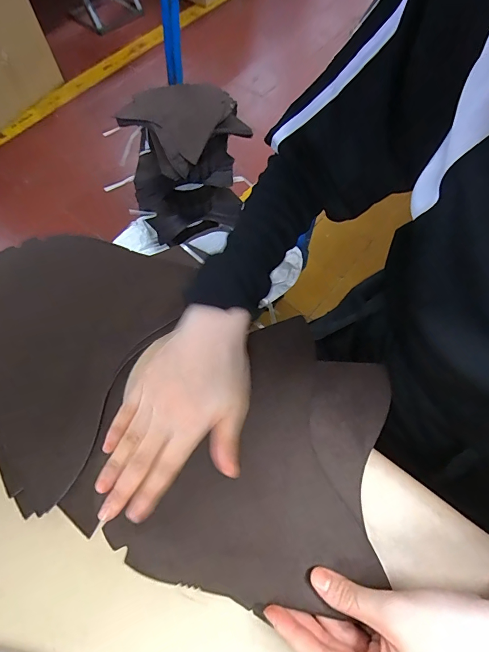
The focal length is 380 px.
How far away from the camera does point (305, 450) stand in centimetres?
31.3

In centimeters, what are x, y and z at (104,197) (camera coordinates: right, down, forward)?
(-48.2, -44.2, 128.8)

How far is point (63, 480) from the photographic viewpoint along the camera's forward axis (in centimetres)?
30.0

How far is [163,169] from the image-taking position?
804 millimetres

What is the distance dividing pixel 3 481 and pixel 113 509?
96 mm

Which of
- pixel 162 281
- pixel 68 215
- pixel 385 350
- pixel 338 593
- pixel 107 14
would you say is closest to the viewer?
pixel 338 593

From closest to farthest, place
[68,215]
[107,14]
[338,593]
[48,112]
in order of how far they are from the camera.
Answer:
[338,593] < [68,215] < [48,112] < [107,14]

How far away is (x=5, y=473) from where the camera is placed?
1.000ft

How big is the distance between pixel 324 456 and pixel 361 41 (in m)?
0.316

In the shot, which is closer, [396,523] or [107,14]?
[396,523]

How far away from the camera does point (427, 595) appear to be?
0.772 ft

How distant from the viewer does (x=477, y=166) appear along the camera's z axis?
221 mm

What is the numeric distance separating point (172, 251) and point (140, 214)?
0.283 metres

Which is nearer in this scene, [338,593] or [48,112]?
[338,593]

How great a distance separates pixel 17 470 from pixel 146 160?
2.608 ft

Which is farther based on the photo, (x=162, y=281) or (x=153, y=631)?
(x=162, y=281)

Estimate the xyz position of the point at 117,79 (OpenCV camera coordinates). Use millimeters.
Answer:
(-592, -1149, 1734)

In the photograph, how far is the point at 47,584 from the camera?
275 mm

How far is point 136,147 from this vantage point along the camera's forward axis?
928 mm

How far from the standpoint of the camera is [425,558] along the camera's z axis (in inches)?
11.16

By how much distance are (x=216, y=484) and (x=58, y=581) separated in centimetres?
13.0

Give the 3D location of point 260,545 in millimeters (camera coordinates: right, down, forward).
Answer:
(12, 161, 281)

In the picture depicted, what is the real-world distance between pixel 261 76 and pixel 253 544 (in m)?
1.805
